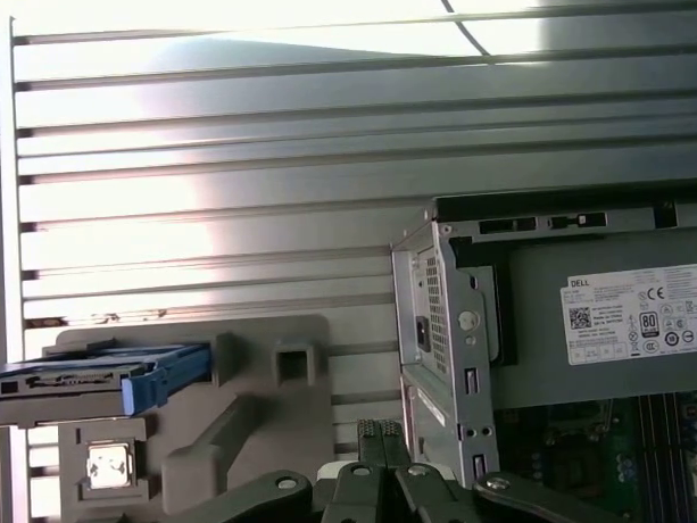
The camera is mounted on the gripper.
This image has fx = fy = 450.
- camera depth of the point at x=640, y=330 (cm): 22
- point-to-point distance the computer case at x=446, y=320–the point at x=167, y=49 (cm): 34
- front-most of the point at x=672, y=434, the disk at x=100, y=382: disk at x=100, y=382
- dist the disk at x=100, y=382 to the point at x=325, y=202 (cm): 22
- true distance the point at x=459, y=445 to the point at x=672, y=434 (cm): 26
